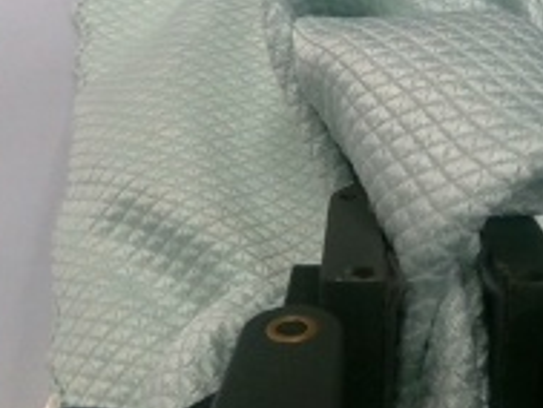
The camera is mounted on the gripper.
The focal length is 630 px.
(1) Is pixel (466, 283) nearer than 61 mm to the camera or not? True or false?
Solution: False.
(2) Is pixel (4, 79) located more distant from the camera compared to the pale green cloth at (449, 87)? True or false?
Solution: True.
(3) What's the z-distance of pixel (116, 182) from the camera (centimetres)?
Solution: 10.8 cm.
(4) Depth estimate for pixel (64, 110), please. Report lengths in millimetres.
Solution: 142 mm.
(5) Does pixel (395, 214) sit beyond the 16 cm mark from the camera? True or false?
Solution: False.
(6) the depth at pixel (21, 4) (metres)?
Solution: 0.155 m.
